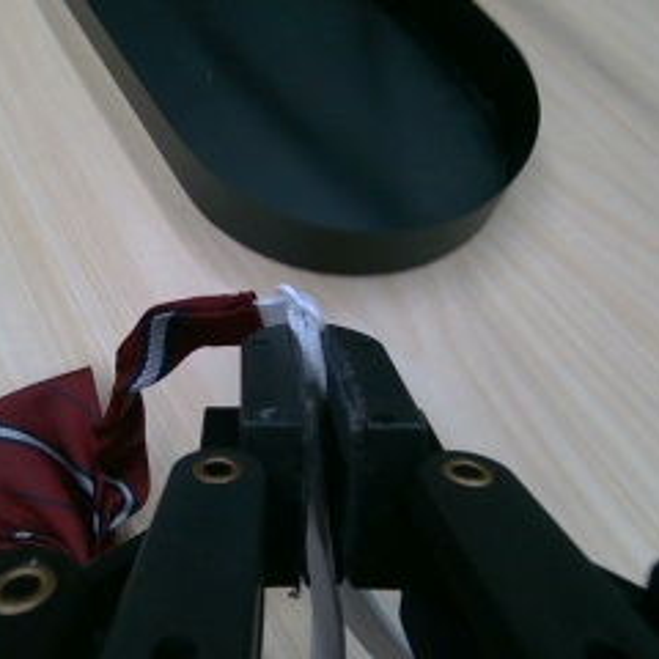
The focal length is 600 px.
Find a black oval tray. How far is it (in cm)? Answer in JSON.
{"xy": [339, 113], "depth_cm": 27.1}
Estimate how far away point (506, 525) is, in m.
0.059
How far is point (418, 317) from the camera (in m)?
0.227
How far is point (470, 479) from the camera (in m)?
0.068
